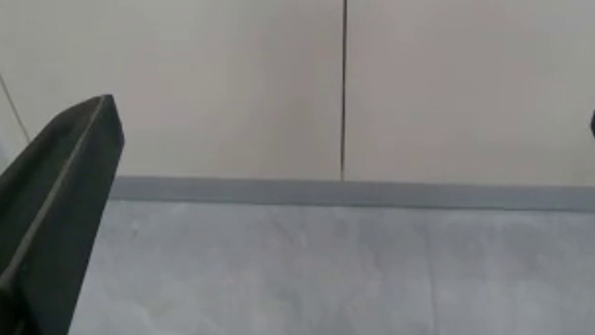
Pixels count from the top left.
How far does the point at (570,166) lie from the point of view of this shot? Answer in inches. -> 33.2 inches
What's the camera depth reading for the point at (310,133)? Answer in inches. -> 32.5 inches
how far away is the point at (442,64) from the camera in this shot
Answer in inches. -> 28.6 inches
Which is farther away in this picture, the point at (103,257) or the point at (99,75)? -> the point at (103,257)
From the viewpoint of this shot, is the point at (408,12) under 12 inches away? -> no
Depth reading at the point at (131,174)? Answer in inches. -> 35.6 inches
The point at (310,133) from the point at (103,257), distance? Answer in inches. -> 14.9 inches
